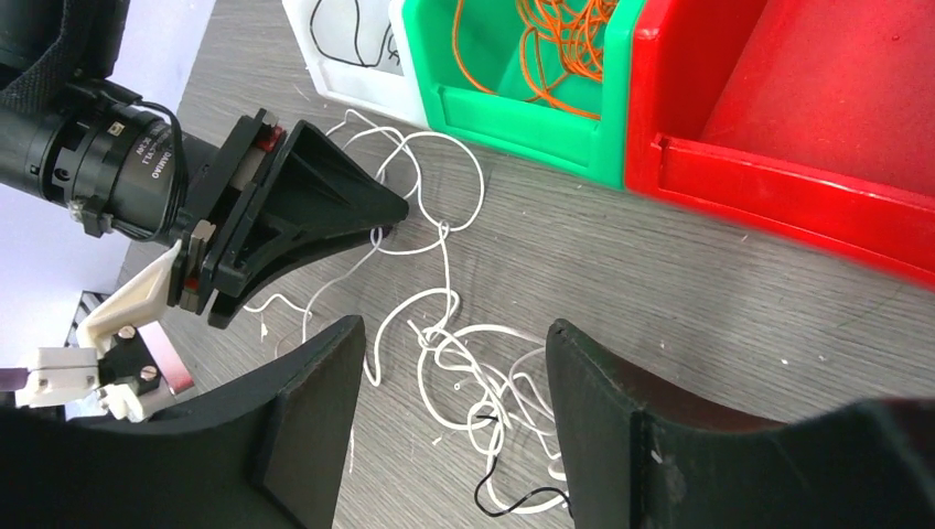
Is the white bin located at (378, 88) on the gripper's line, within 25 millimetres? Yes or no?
No
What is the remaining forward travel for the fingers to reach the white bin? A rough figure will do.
189 millimetres
